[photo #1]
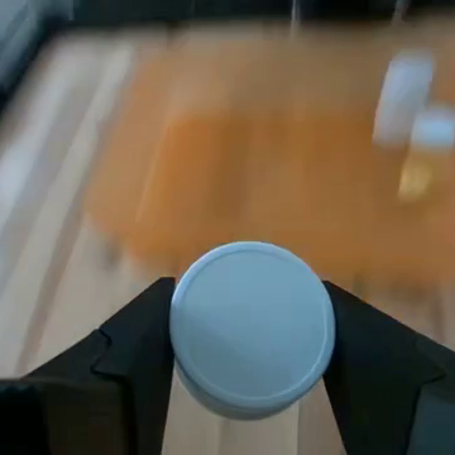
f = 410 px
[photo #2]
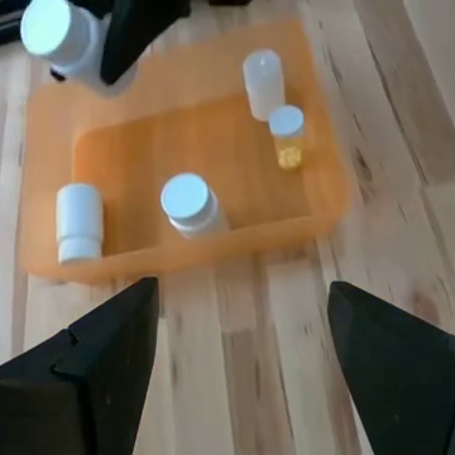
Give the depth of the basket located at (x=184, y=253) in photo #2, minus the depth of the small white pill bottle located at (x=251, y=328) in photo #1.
23.6 centimetres
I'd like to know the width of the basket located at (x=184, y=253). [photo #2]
25.6 centimetres
